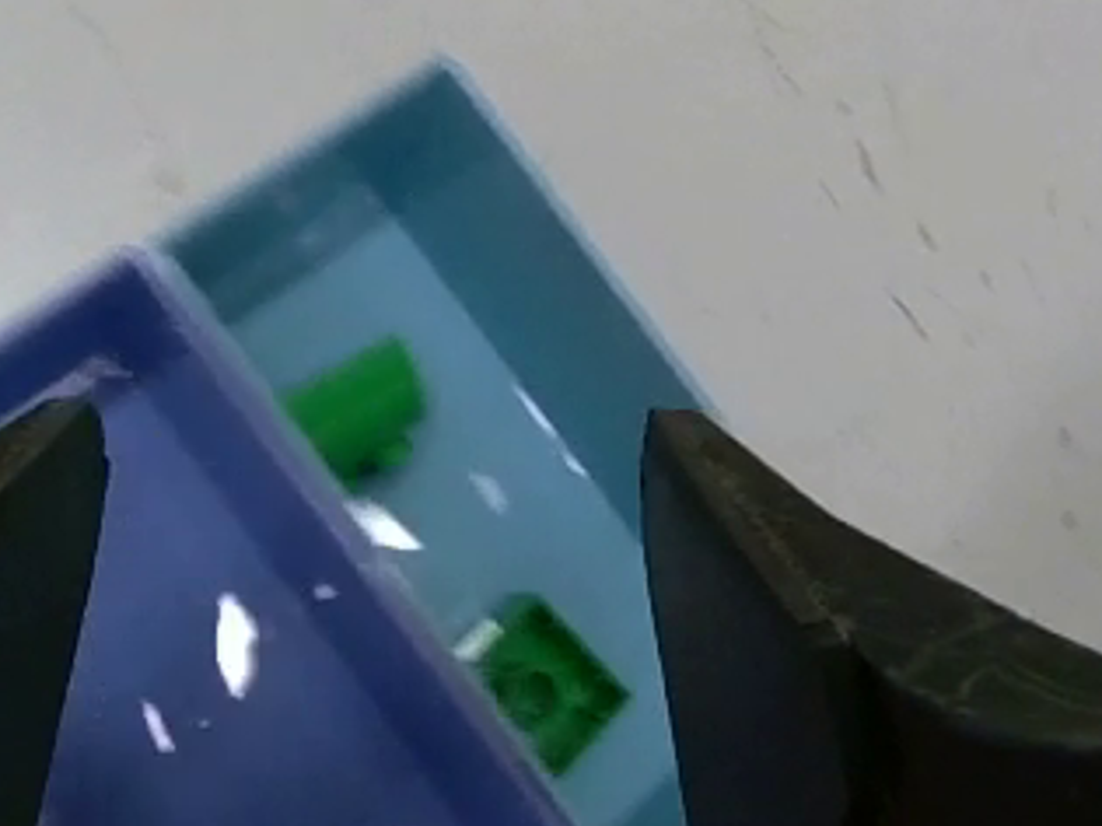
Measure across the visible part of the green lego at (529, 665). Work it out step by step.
Physical size ≈ 3.7 cm
Endpoints: (490, 620), (594, 739)
Size in the image = √((594 − 490)² + (739 − 620)²) = 158 px
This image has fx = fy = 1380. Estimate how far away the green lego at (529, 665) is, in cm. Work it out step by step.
Depth = focal length × physical size ÷ size in the image = 1380 × 3.7 ÷ 158 = 32.3 cm
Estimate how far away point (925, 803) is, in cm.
6.7
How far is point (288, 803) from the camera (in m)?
0.299
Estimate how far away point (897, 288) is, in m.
0.377
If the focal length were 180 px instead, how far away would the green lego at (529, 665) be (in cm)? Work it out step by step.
Depth = focal length × physical size ÷ size in the image = 180 × 3.7 ÷ 158 = 4.2 cm
